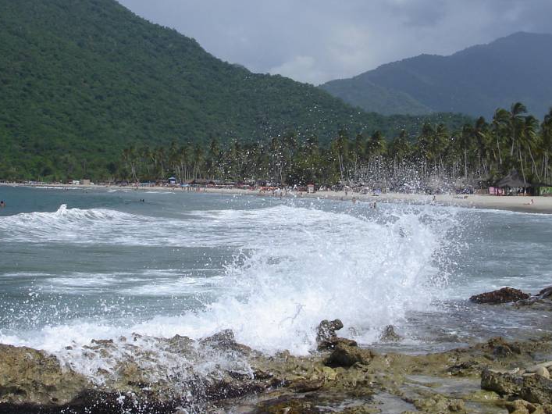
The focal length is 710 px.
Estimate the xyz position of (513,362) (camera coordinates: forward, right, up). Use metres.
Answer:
(10.35, 3.40, -2.22)

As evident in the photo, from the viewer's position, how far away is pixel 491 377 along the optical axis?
28.8 ft

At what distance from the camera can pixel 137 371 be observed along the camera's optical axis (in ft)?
27.6

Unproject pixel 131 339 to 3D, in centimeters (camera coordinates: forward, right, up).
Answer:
(917, -187, -171)

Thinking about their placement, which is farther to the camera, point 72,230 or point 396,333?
point 72,230

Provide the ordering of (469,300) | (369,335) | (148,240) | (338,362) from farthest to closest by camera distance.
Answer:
1. (148,240)
2. (469,300)
3. (369,335)
4. (338,362)

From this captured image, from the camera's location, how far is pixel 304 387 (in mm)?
8910

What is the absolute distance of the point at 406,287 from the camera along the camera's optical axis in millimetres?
15935

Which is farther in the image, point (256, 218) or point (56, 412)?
point (256, 218)

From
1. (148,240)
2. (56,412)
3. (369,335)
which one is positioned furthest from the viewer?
(148,240)

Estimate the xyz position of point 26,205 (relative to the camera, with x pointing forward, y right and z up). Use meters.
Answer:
(66.81, -23.69, 0.18)

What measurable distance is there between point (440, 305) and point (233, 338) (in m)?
6.83

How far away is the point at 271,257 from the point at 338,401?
12673mm

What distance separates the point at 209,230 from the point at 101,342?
25.4 m

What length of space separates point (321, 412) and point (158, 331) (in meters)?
3.56

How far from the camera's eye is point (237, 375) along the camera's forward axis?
354 inches

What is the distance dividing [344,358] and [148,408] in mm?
2913

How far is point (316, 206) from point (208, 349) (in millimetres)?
55847

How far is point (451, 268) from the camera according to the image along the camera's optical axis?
21.8m

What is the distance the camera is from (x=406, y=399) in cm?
838

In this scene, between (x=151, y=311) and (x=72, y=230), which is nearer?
(x=151, y=311)

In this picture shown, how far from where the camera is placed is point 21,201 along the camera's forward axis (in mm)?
75947

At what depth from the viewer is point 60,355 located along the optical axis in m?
8.36
